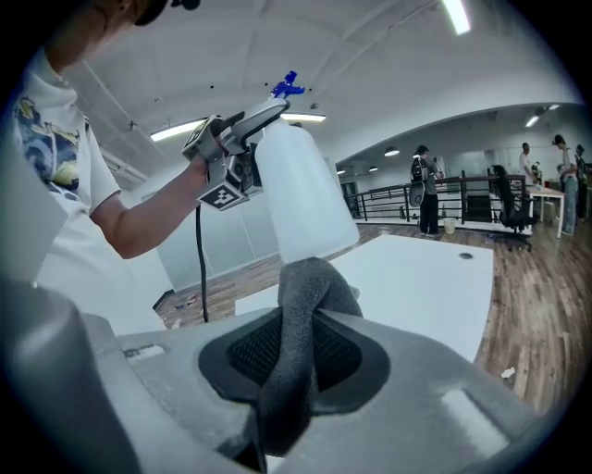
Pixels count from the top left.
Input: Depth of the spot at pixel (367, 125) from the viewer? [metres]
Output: 2.66
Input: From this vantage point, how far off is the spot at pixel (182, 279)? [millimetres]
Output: 2646
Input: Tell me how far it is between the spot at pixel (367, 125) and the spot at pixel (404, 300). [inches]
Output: 157
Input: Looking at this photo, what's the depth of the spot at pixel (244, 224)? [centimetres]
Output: 318
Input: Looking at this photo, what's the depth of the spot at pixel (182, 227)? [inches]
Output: 101
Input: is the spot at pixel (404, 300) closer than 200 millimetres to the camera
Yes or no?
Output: no
